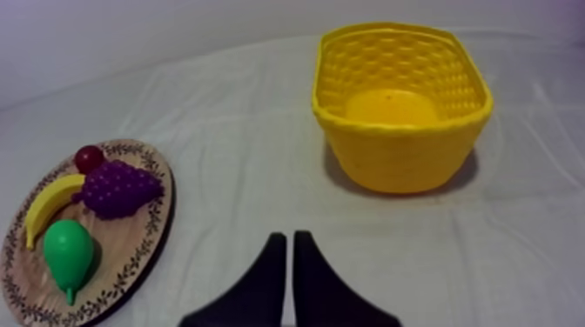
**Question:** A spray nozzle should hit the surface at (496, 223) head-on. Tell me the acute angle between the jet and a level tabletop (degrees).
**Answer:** 90°

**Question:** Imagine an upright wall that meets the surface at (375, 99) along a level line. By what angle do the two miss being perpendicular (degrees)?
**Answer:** 5°

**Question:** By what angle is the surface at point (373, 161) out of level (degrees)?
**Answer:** 81°

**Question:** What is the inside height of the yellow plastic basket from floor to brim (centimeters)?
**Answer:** 10.4 centimeters

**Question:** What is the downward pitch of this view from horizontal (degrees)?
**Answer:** 46°

